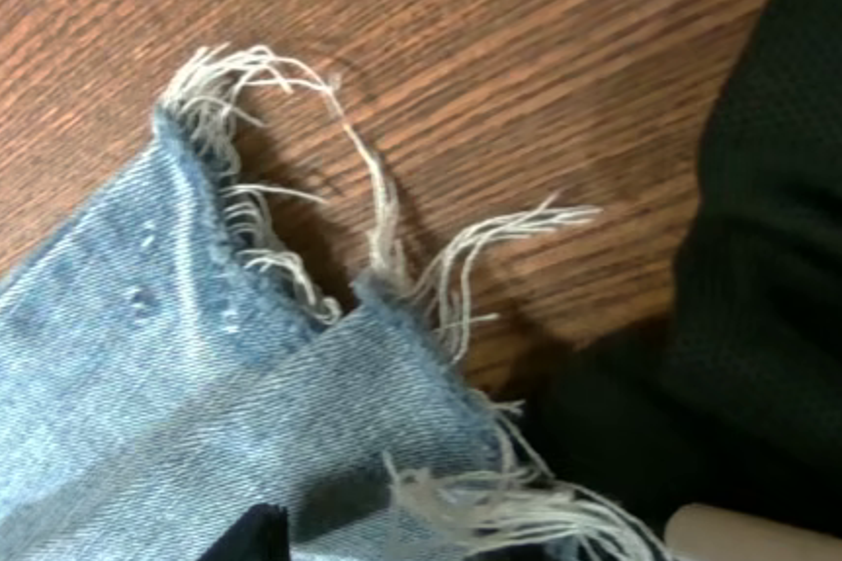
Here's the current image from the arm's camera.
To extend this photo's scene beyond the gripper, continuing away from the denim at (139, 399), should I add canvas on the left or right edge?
right
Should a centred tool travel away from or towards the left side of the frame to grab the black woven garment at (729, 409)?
away from
